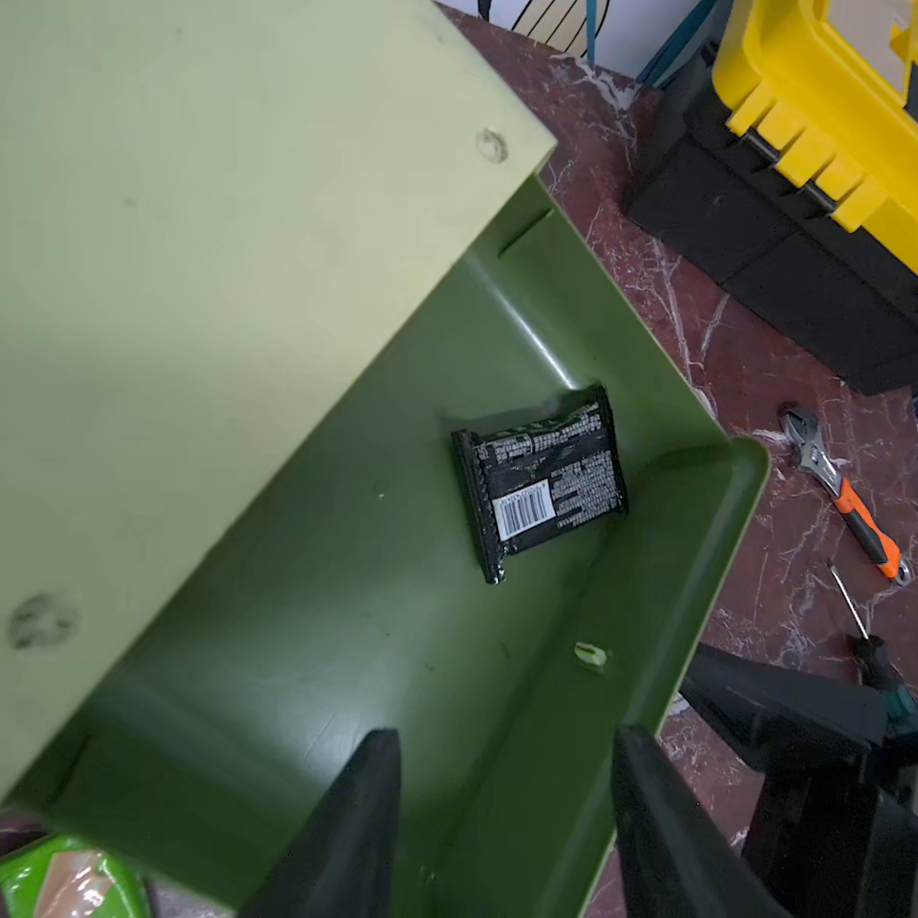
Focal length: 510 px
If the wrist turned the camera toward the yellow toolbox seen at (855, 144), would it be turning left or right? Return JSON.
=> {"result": "right"}
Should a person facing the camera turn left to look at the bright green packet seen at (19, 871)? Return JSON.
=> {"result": "no"}
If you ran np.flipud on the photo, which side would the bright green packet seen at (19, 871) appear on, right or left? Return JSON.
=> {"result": "left"}
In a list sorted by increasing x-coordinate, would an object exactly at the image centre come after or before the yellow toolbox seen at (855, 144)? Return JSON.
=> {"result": "before"}
